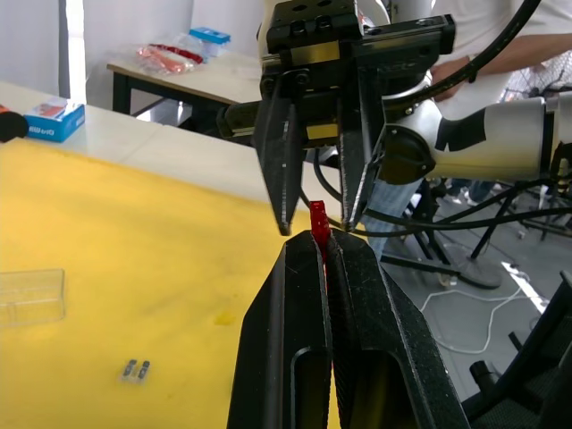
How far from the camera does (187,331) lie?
30.3 cm

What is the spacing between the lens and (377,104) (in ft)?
0.443

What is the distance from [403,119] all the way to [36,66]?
3.231 ft

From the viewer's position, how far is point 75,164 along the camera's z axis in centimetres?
50.2

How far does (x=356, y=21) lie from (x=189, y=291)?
11.25 inches

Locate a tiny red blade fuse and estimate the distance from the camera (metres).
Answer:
(316, 220), 0.095 metres

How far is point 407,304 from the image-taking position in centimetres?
6.8

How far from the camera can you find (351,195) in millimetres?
108

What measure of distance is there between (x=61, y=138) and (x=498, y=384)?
32.32 inches

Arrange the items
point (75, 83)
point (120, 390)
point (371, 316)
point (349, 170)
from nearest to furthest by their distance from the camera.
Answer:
point (371, 316) < point (349, 170) < point (120, 390) < point (75, 83)

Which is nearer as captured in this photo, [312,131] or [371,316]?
[371,316]

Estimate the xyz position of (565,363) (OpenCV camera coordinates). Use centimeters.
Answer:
(24.8, 13.8, 30.6)

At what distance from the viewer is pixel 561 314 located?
506 mm

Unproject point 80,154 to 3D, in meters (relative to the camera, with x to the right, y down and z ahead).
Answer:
(-0.306, -0.080, 0.532)

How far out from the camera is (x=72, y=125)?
57.3cm

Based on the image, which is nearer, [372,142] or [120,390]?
[372,142]

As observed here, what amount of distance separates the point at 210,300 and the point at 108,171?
0.930 ft

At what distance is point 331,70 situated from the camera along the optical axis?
5.70 inches
